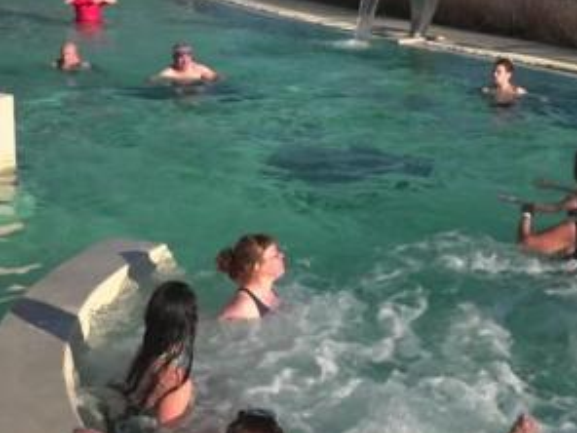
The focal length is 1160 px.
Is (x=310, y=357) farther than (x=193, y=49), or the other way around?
(x=193, y=49)

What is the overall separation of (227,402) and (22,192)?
3.96 meters

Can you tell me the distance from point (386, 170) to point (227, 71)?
4912mm

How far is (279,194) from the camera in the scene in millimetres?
9370

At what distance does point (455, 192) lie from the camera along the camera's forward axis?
938 cm

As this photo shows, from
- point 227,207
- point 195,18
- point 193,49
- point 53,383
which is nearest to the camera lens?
point 53,383

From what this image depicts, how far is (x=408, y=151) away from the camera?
1072cm

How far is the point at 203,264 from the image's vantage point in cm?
767

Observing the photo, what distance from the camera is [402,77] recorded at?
14.1m

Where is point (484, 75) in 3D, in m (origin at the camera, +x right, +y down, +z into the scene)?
(2.40, -1.74, 14.08)

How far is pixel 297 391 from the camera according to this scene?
5683mm

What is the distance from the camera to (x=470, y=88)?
1327 cm

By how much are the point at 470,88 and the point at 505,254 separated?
589cm

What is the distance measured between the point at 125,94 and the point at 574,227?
682 centimetres

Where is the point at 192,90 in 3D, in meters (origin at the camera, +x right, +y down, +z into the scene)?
(-1.08, -1.41, 13.08)

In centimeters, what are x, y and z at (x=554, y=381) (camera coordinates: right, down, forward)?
(137, 85, 591)

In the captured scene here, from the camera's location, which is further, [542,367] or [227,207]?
[227,207]

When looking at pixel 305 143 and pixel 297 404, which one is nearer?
pixel 297 404

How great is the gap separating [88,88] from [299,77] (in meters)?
2.59

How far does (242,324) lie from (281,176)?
3.92m

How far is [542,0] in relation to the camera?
54.7ft

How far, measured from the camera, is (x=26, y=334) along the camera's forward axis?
533 cm

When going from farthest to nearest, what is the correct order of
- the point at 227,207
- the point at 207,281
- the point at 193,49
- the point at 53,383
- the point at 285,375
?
1. the point at 193,49
2. the point at 227,207
3. the point at 207,281
4. the point at 285,375
5. the point at 53,383
